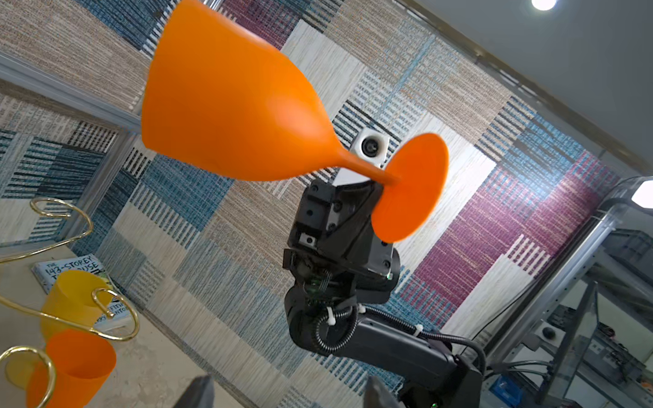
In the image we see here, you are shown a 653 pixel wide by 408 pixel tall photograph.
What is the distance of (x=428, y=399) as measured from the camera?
44.9 cm

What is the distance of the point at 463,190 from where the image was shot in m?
0.76

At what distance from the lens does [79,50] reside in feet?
1.77

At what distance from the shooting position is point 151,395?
56.5 centimetres

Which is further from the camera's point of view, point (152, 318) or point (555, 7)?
point (555, 7)

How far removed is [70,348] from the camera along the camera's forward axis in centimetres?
36.8

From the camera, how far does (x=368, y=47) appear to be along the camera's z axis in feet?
2.48

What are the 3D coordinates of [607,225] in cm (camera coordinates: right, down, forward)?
(59.6, 4.6, 74.3)

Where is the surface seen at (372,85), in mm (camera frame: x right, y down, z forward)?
(102, -260, 757)

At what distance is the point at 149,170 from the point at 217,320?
41.7 cm

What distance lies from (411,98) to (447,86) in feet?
0.26

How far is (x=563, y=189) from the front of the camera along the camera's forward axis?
2.511ft

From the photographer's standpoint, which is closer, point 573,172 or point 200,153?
point 200,153

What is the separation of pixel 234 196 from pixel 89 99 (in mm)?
355

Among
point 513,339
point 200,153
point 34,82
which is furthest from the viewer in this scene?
point 513,339

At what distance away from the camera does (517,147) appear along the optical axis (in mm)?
758

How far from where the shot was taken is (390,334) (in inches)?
16.50

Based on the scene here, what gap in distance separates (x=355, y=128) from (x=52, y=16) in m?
0.60

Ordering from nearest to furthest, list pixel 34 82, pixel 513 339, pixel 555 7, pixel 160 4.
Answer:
pixel 34 82 < pixel 160 4 < pixel 513 339 < pixel 555 7

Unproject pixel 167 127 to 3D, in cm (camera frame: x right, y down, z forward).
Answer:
(-8.5, -3.8, 15.8)

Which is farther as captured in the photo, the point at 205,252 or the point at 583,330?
the point at 205,252

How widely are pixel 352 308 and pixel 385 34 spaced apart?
0.62m

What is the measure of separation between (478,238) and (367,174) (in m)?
0.64
